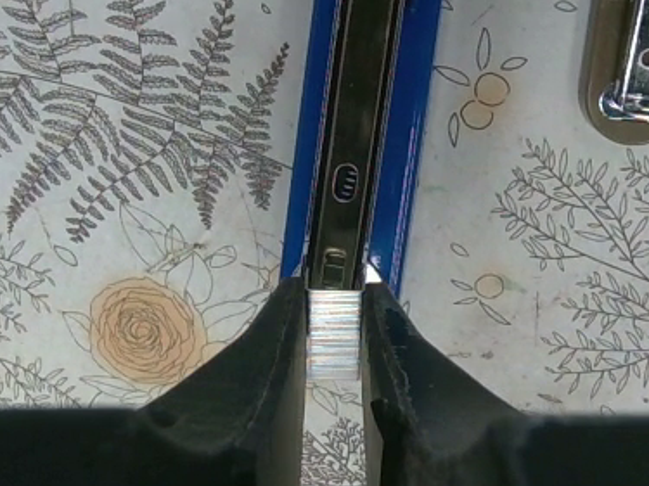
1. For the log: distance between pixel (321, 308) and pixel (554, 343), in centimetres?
about 8.8 cm
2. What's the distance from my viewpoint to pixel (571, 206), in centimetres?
about 19.2 cm
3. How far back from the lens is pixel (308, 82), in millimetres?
about 173 mm
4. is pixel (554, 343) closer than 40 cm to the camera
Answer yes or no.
yes
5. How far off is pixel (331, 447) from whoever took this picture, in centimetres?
about 23.0 cm
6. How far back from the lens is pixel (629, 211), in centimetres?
about 19.0 cm
